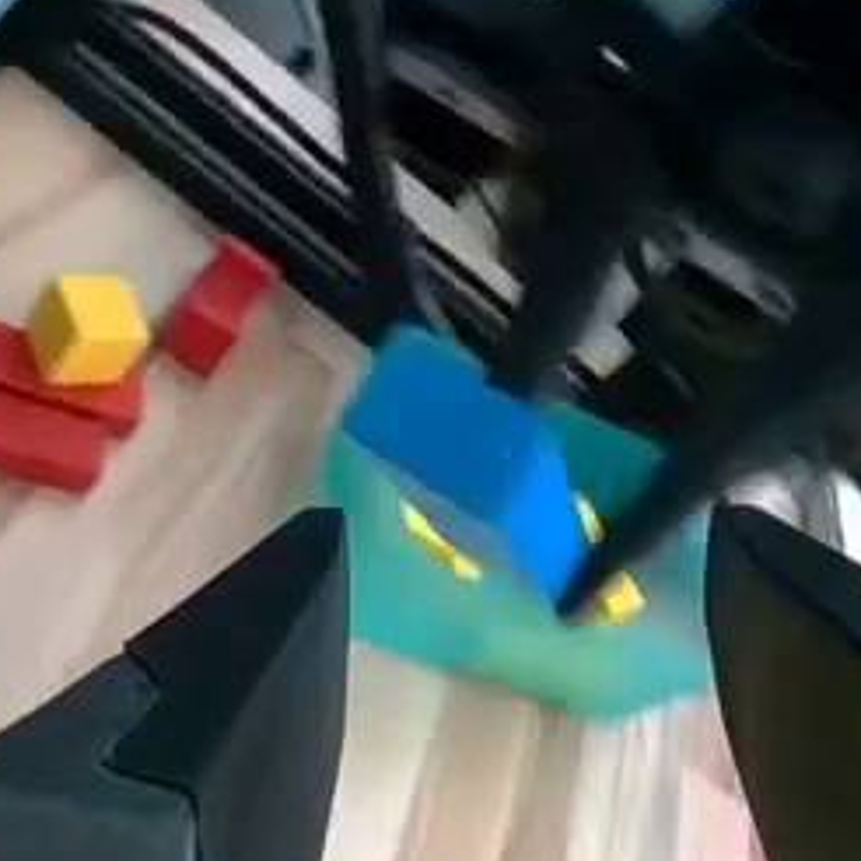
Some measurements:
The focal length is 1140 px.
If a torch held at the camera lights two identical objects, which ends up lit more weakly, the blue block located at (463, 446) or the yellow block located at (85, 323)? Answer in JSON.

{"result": "the yellow block"}

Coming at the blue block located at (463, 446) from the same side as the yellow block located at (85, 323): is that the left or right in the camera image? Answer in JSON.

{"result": "left"}

